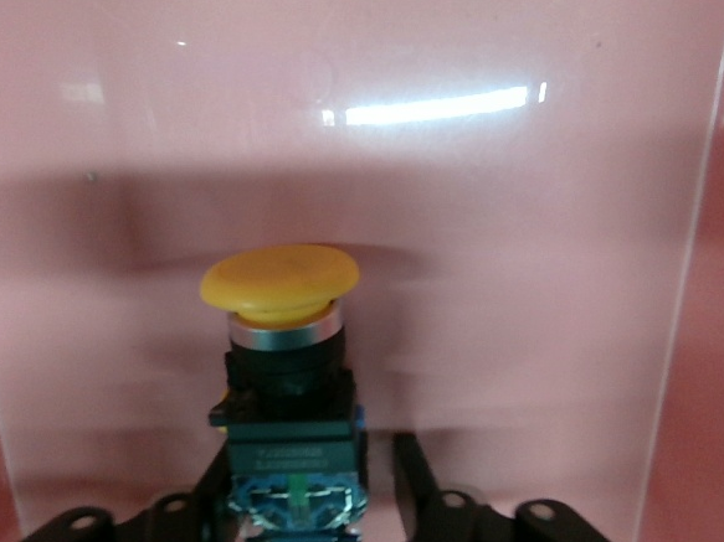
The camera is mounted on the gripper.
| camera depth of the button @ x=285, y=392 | 115 millimetres |
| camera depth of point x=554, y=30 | 123 millimetres |
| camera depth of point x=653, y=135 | 129 millimetres |
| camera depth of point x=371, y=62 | 125 millimetres |
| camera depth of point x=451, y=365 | 146 millimetres |
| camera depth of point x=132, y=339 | 144 millimetres |
